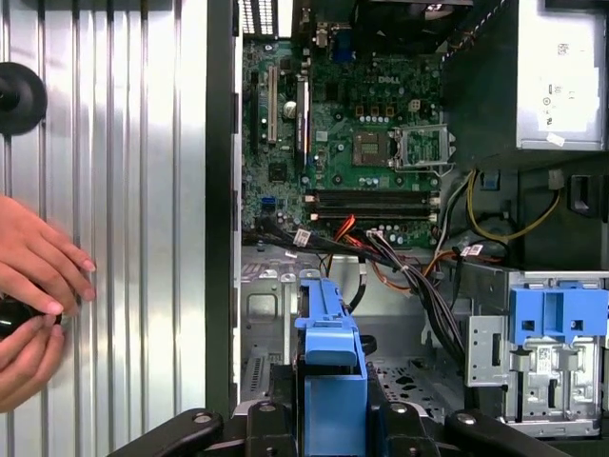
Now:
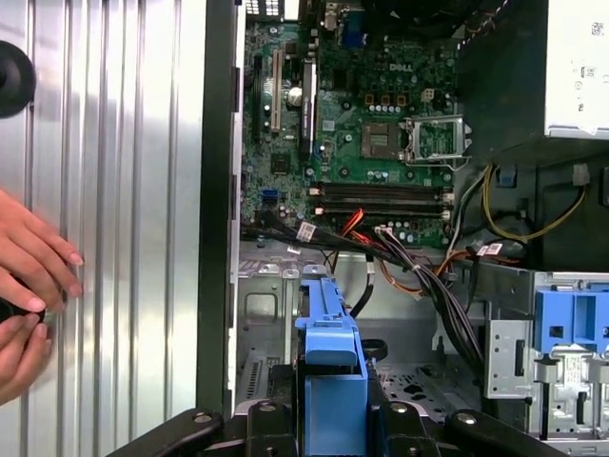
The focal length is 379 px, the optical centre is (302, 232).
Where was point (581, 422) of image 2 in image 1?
[553, 406]
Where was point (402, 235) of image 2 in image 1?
[392, 237]
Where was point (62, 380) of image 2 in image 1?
[78, 376]
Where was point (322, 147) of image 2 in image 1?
[316, 156]
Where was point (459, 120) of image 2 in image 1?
[444, 129]
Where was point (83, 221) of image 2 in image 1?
[94, 229]
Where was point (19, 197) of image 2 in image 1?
[34, 208]
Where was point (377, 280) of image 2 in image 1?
[369, 279]
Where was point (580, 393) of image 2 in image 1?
[551, 380]
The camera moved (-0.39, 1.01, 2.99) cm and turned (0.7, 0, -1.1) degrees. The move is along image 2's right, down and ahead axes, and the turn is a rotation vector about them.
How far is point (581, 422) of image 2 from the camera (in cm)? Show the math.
Match in image 1: (553, 406)
Lens distortion: small
Without the rotation = (553, 406) rotated by (-0.7, 0, 1.1) degrees = (551, 416)
Disparity in x = 551 - 581 = -30 px
Pixels from centre = 551 - 302 = 249 px
Depth = (focal length * move right - pixels from centre * move ahead) / disparity = (379 * (-0.39) - 249 * 2.99) / (-30) = (-147.81 - 744.51) / (-30) = -892.32 / (-30) = 29.7 cm
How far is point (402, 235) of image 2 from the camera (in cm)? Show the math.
Match in image 1: (392, 237)
Lens distortion: small
Without the rotation = (392, 237) rotated by (-0.7, 0, 1.1) degrees = (392, 243)
Disparity in x = 392 - 402 = -10 px
Pixels from centre = 392 - 302 = 90 px
Depth = (focal length * move right - pixels from centre * move ahead) / disparity = (379 * (-0.39) - 90 * 2.99) / (-10) = (-147.81 - 269.1) / (-10) = -416.91 / (-10) = 41.7 cm
